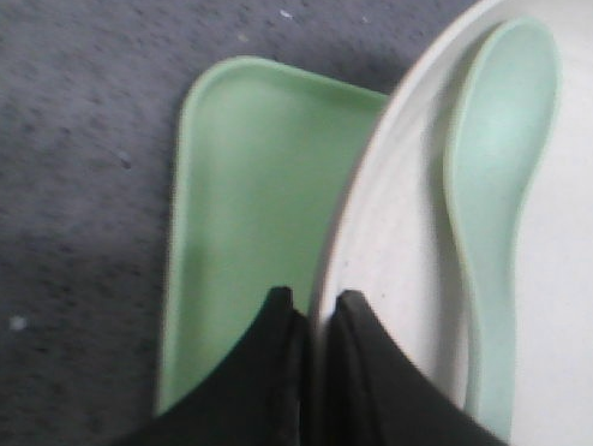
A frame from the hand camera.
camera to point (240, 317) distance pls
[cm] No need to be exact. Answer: 22
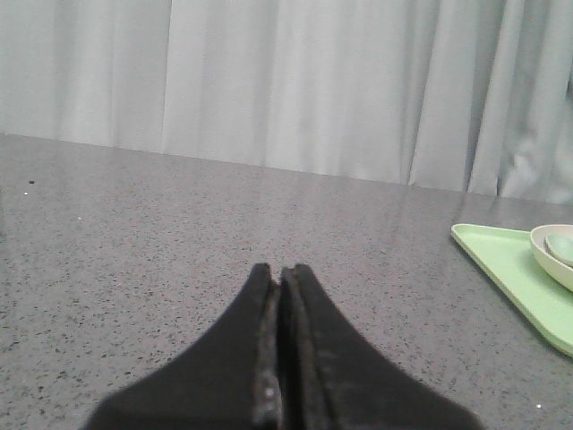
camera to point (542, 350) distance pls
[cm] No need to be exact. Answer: 32
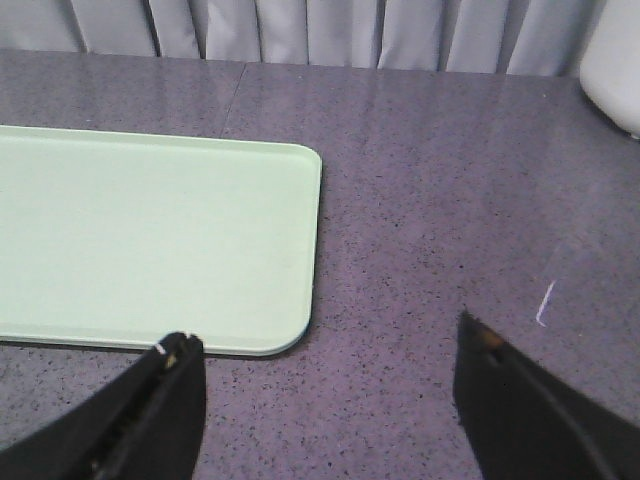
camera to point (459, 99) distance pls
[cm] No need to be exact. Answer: 65
